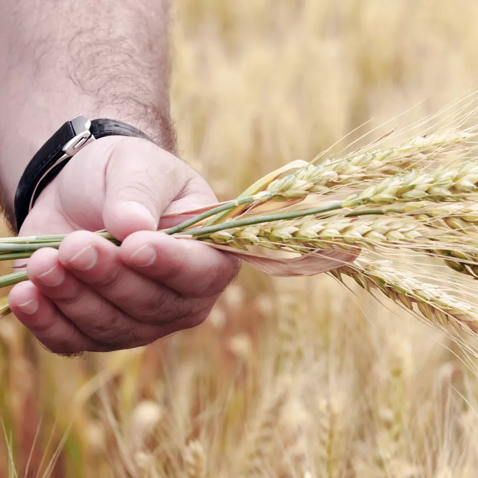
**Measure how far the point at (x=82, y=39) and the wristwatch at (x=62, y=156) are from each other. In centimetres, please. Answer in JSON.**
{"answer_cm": 9.0}

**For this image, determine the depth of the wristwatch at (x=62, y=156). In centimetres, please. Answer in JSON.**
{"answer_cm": 46.3}

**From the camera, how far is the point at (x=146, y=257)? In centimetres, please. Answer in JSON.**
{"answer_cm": 40.2}

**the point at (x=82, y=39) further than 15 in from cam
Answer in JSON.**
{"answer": true}

